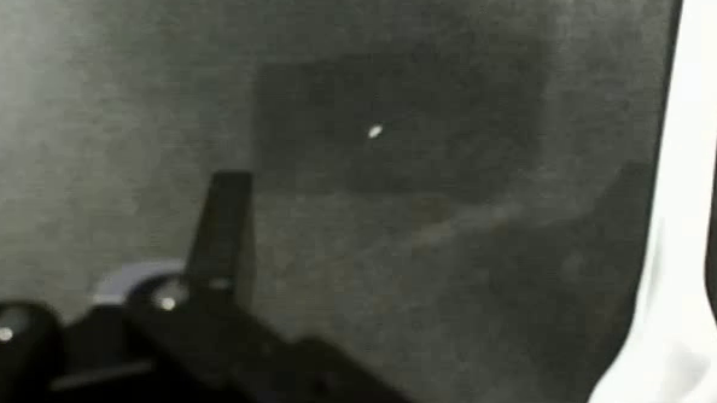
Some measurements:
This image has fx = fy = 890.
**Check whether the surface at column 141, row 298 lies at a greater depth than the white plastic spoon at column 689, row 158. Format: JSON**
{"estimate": false}

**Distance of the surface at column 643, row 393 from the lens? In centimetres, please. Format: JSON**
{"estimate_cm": 20.5}

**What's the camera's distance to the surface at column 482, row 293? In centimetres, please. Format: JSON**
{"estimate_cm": 20.1}

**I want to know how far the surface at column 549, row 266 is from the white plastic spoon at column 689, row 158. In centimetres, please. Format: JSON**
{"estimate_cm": 3.8}

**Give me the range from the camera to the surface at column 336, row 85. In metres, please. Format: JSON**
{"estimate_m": 0.180}

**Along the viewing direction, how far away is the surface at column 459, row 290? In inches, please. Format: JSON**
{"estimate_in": 7.9}

